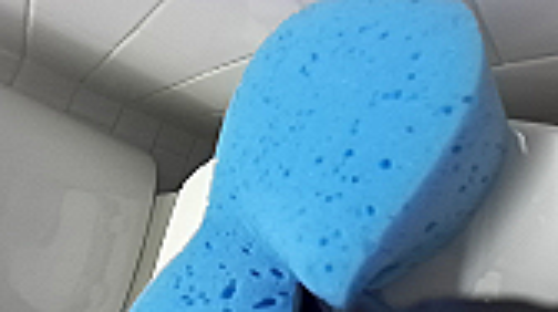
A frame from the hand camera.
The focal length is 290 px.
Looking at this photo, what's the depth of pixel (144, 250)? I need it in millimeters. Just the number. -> 398
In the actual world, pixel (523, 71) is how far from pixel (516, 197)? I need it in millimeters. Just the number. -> 128
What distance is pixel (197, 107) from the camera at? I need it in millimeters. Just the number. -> 445
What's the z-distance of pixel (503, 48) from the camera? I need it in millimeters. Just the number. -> 174
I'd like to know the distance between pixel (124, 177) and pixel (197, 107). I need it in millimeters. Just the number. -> 145
